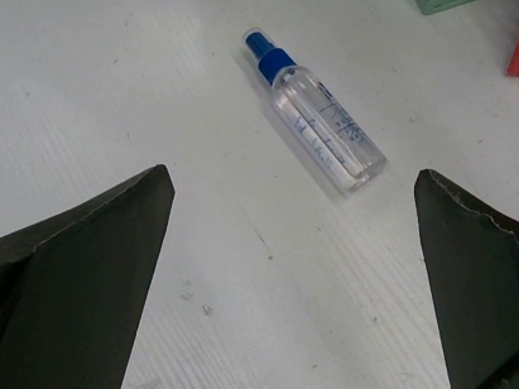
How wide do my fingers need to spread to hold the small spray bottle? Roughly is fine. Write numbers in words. thirty-eight millimetres
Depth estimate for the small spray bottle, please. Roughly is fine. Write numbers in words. three hundred twenty-nine millimetres
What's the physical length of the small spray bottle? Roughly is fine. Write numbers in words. one hundred thirty-two millimetres
